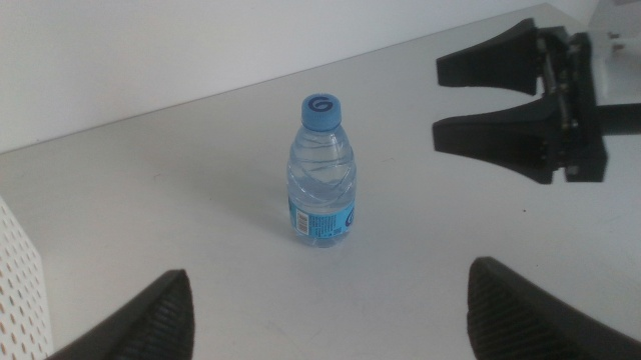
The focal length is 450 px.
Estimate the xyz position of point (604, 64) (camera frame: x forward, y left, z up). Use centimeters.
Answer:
(26.0, -16.3, 6.6)

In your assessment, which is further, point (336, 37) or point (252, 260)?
point (336, 37)

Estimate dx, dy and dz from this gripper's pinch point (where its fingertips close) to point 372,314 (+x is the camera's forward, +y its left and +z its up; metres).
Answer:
(0.296, -0.044, -0.092)

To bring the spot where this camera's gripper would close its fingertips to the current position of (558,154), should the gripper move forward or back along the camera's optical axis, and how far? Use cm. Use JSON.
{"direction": "forward", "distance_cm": 12.5}

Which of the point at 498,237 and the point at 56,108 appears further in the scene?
the point at 56,108

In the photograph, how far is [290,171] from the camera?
0.405 metres

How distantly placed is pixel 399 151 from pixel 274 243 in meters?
0.197

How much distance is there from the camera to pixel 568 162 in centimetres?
24.5

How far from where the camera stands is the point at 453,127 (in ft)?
0.906

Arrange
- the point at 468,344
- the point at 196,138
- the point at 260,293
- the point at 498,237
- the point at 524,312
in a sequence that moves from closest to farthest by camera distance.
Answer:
1. the point at 524,312
2. the point at 468,344
3. the point at 260,293
4. the point at 498,237
5. the point at 196,138

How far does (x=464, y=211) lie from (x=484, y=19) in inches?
16.75

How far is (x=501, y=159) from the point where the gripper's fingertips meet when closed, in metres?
0.181

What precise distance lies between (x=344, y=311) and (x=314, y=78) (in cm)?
36.6

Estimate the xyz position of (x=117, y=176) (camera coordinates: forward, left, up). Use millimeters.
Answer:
(534, 237, 4)

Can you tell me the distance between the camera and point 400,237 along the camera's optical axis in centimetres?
47.4

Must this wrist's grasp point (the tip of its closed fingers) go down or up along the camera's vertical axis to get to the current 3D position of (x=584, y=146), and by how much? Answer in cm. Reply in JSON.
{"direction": "up", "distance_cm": 4.9}

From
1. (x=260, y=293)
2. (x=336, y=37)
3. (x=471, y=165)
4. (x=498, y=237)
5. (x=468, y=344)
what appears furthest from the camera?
(x=336, y=37)

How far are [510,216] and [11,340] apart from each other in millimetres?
459

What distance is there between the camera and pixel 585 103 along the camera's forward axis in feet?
0.804

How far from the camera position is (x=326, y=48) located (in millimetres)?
664

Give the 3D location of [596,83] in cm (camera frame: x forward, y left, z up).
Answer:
(26.0, -15.7, 5.5)

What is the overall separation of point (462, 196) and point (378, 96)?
0.200m

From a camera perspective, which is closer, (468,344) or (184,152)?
(468,344)

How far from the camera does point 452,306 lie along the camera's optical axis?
16.58 inches

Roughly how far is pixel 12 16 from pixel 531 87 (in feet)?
1.616

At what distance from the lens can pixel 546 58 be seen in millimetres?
300

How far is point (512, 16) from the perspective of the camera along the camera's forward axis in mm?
774
